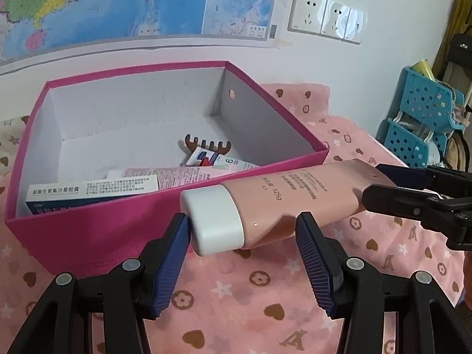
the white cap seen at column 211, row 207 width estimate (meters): 0.02
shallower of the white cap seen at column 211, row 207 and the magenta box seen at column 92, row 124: white cap
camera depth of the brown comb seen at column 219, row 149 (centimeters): 34
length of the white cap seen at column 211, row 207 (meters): 0.03
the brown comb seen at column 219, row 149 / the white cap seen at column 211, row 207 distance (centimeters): 23
